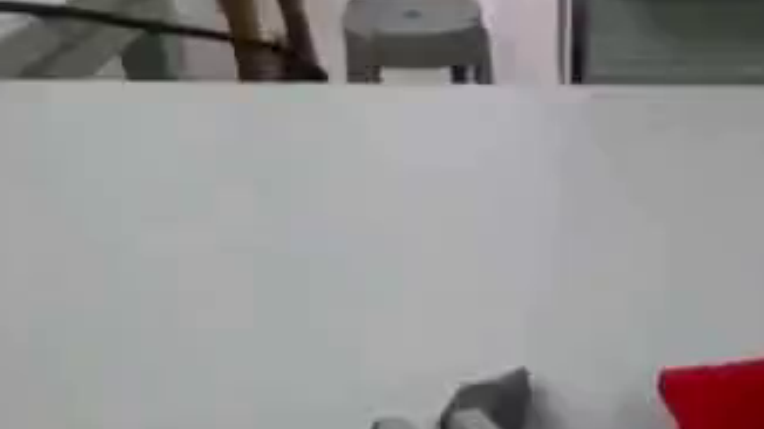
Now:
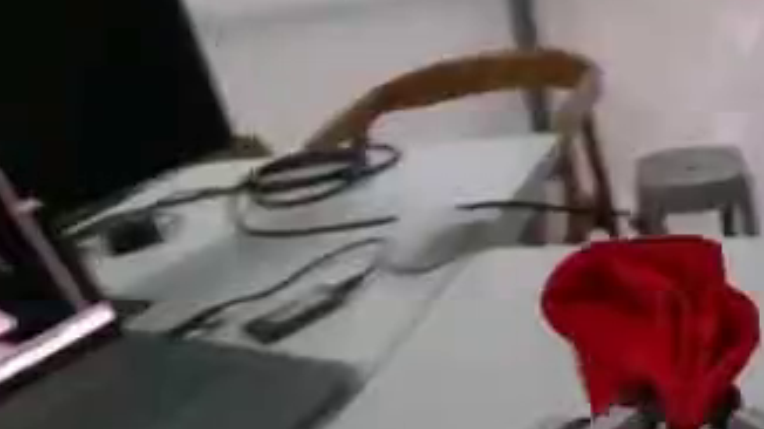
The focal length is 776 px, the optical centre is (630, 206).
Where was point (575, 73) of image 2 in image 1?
out of view
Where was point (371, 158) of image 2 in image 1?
out of view
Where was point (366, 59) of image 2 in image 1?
out of view
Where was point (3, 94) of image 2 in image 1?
out of view
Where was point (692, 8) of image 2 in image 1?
out of view
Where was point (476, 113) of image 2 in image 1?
out of view
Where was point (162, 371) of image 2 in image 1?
out of view
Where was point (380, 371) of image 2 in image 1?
out of view
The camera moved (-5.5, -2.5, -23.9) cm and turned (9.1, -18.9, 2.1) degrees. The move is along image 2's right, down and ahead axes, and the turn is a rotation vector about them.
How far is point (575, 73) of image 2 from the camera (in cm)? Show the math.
Same point in image 1: out of view, so can't triangulate
Depth by eye: about 170.9 cm
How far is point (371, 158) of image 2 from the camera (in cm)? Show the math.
Same point in image 1: out of view, so can't triangulate
Depth by eye: about 104.8 cm
